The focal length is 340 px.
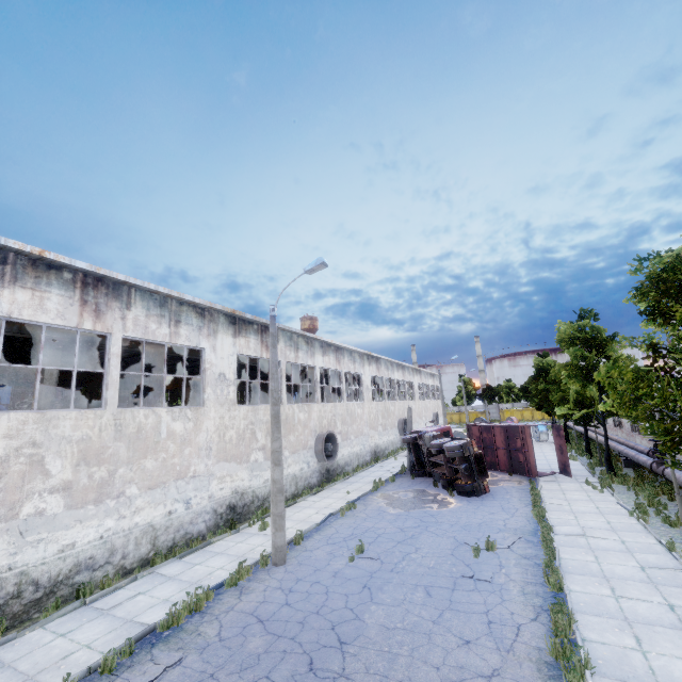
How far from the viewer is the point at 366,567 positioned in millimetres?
10703

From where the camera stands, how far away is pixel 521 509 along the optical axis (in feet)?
49.9

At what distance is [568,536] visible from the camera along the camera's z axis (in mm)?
12031

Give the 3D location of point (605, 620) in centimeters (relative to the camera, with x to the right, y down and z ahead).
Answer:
(581, 613, 748)

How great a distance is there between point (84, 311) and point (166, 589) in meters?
9.04

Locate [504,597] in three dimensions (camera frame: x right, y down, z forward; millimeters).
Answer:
(4130, 6470, 8609)

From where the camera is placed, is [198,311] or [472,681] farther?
[198,311]

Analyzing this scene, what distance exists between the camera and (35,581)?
30.2ft

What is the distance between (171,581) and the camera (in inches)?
418

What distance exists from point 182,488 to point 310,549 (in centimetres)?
555

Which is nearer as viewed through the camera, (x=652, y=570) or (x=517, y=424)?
(x=652, y=570)

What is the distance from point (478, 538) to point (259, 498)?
10.4 meters

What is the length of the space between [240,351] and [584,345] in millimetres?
19996

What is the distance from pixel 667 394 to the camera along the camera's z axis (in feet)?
27.4

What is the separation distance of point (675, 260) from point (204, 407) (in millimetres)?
16635

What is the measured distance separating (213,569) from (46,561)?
459cm

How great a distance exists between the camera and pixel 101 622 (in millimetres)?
8641

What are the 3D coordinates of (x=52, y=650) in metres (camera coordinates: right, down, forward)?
(-6.50, 6.98, 7.69)

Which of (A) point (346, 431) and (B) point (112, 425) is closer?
(B) point (112, 425)

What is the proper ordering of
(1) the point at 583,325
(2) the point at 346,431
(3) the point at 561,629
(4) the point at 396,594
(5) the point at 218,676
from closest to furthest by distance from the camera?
(5) the point at 218,676 → (3) the point at 561,629 → (4) the point at 396,594 → (1) the point at 583,325 → (2) the point at 346,431

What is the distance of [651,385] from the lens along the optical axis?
709 inches

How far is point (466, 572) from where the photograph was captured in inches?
392

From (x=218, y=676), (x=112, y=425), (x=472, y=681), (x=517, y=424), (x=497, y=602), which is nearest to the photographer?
(x=472, y=681)
